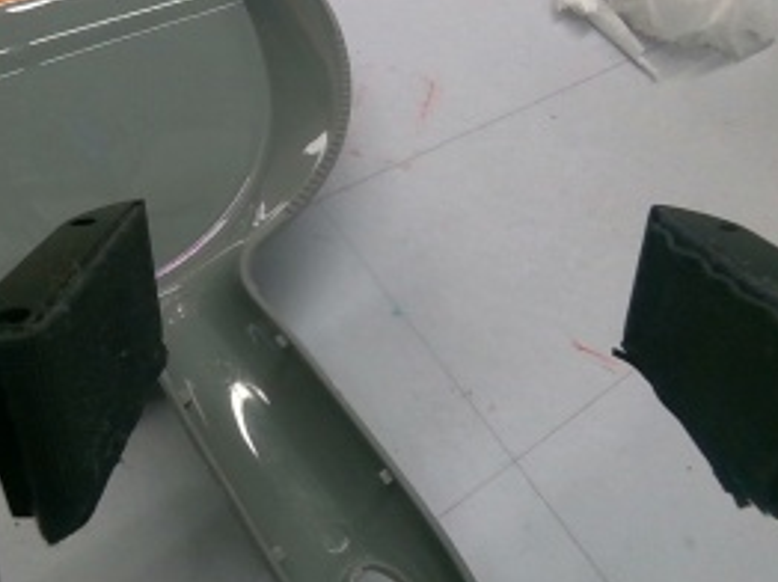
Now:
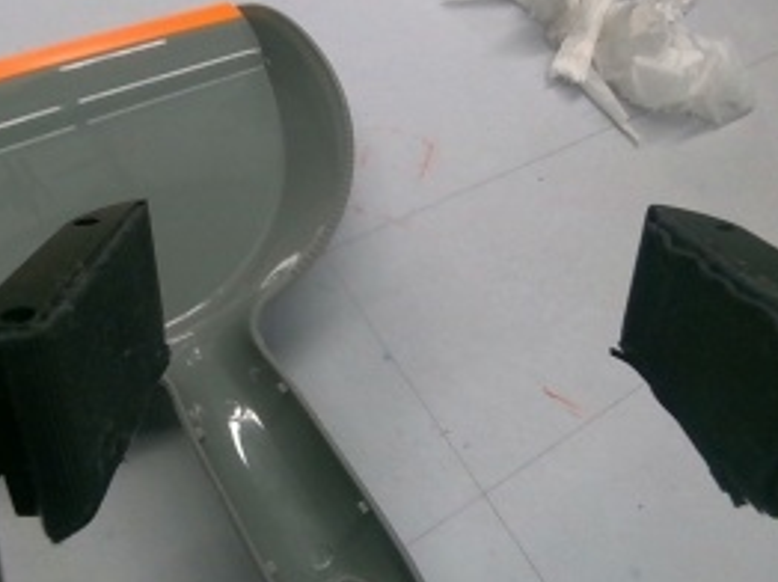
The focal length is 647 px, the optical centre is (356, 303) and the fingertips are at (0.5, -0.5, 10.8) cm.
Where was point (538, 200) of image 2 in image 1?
[553, 140]
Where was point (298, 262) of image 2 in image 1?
[288, 208]
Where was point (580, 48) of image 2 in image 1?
out of view
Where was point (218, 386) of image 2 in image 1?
[207, 345]
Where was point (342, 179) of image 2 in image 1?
[337, 124]
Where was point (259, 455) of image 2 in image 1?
[258, 424]
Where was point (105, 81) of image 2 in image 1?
[61, 21]
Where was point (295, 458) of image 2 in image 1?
[301, 426]
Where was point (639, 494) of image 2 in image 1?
[688, 455]
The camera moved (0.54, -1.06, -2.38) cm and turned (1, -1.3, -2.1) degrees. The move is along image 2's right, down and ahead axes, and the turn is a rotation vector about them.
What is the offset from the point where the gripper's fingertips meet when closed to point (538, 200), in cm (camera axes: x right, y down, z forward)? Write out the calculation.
Same point in image 1: (553, 140)
Lens distortion: small
With the camera's turn undone = (553, 140) rotated by (-1, 1.3, 2.1) degrees = (574, 158)
Shift in y = 158 − 200 = -42 px
Pixels from centre = 158 − 303 = -145 px
Depth = (focal length × move down − pixels from centre × move ahead) ÷ shift = (647 × (-1.06) − (-145) × (-2.38)) ÷ (-42) = (-685.82 − 345.1) ÷ (-42) = -1030.92 ÷ (-42) = 24.5 cm
Right of the camera = (x − centre x) × depth ÷ focal length = (538 − 356) × 24.5 ÷ 647 = 6.9 cm
Down from the camera = (y − centre y) × depth ÷ focal length = (200 − 303) × 24.5 ÷ 647 = -3.9 cm
Offset = (right, down, depth) − fingertips = (6.9, -3.9, 24.5) − (0.5, -0.5, 10.8) = (6.4, -3.4, 13.7) cm
If I closed now, would that point be between the fingertips? no
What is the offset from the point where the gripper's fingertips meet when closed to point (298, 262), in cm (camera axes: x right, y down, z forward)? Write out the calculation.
Same point in image 1: (288, 208)
Lens distortion: small
With the camera's turn undone = (288, 208) rotated by (-1, 1.3, 2.1) degrees = (306, 218)
Shift in y = 218 − 262 = -44 px
Pixels from centre = 218 − 303 = -85 px
Depth = (focal length × move down − pixels from centre × move ahead) ÷ shift = (647 × (-1.06) − (-85) × (-2.38)) ÷ (-44) = (-685.82 − 202.3) ÷ (-44) = -888.12 ÷ (-44) = 20.2 cm
Right of the camera = (x − centre x) × depth ÷ focal length = (298 − 356) × 20.2 ÷ 647 = -1.8 cm
Down from the camera = (y − centre y) × depth ÷ focal length = (262 − 303) × 20.2 ÷ 647 = -1.3 cm
Offset = (right, down, depth) − fingertips = (-1.8, -1.3, 20.2) − (0.5, -0.5, 10.8) = (-2.3, -0.8, 9.4) cm
If I closed now, would that point be between the fingertips? no
